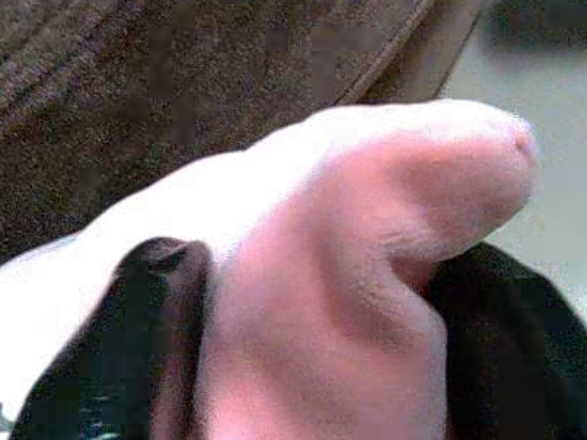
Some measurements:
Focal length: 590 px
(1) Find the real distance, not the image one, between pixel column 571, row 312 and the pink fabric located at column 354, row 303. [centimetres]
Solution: 2.6 cm
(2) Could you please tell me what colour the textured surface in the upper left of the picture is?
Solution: Dark brown
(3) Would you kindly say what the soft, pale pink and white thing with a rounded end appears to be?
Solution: A soft fabric item, possibly a sock
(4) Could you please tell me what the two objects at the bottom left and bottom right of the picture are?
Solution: The gripper's fingers
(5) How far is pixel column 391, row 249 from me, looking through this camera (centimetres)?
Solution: 7.7 cm
